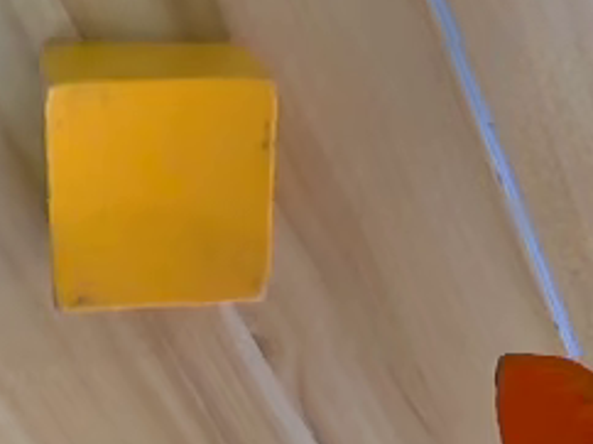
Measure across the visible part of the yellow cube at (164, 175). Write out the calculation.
Real size ≈ 3.8 cm
Edges: (50, 175), (273, 175)
Size in pixels = 273 − 50 = 223 px
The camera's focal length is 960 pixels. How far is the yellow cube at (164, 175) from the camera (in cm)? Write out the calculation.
Distance from the camera = focal length × real size ÷ size in pixels = 960 × 3.8 ÷ 223 = 16.4 cm
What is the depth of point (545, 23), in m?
0.202
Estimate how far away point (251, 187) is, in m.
0.166
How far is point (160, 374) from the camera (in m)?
0.223
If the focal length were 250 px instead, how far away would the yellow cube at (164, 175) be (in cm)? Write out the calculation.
Distance from the camera = focal length × real size ÷ size in pixels = 250 × 3.8 ÷ 223 = 4.3 cm
